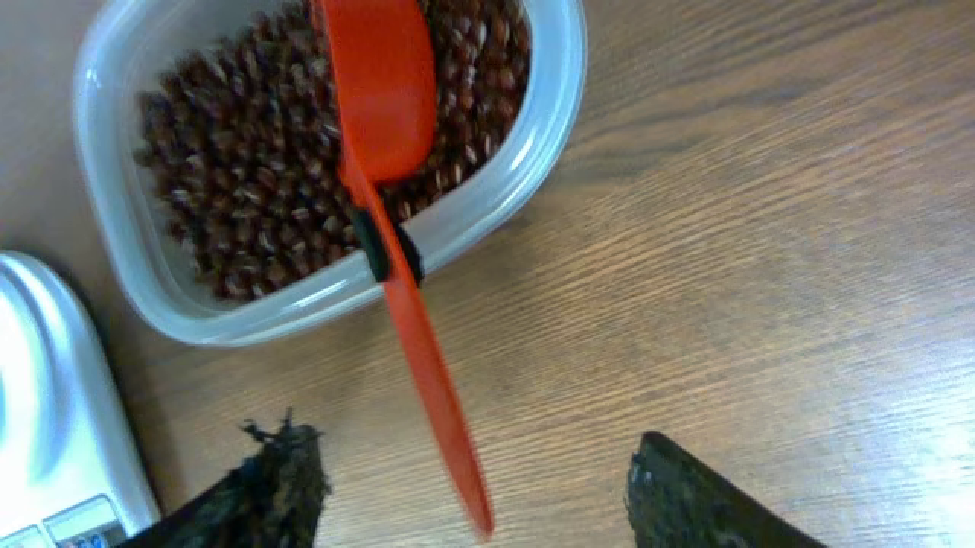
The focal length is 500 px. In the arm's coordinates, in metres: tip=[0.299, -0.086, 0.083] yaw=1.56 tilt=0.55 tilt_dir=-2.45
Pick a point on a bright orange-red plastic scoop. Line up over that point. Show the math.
Bright orange-red plastic scoop: at (377, 31)
Where the gripper would land: (579, 362)
Error right in the image ≈ -0.040 m
Error up in the image ≈ 0.099 m
Image right, in the arm's axes = (cos(yaw), sin(yaw)) = (cos(1.56), sin(1.56)) = (0.011, 1.000)
Image up, in the arm's axes = (-sin(yaw), cos(yaw)) = (-1.000, 0.011)
Move = error right × image right + error up × image up = -0.040 × (0.011, 1.000) + 0.099 × (-1.000, 0.011) = (-0.099, -0.039) m
Goal = tip + move = (0.299, -0.086) + (-0.099, -0.039) = (0.200, -0.125) m
Distance to move = √((-0.099)² + (-0.039)²) = 0.106 m
Lined up before the move (within 0.02 m)? 0.106 ≥ 0.02, so no
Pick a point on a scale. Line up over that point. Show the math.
Scale: at (76, 501)
Where the gripper would land: (579, 362)
Error right in the image ≈ -0.270 m
Error up in the image ≈ -0.095 m
Image right, in the arm's axes = (cos(yaw), sin(yaw)) = (cos(1.56), sin(1.56)) = (0.011, 1.000)
Image up, in the arm's axes = (-sin(yaw), cos(yaw)) = (-1.000, 0.011)
Move = error right × image right + error up × image up = -0.270 × (0.011, 1.000) + (-0.095) × (-1.000, 0.011) = (0.092, -0.271) m
Goal = tip + move = (0.299, -0.086) + (0.092, -0.271) = (0.391, -0.357) m
Distance to move = √(0.092² + (-0.271)²) = 0.286 m
Lined up before the move (within 0.02 m)? 0.286 ≥ 0.02, so no
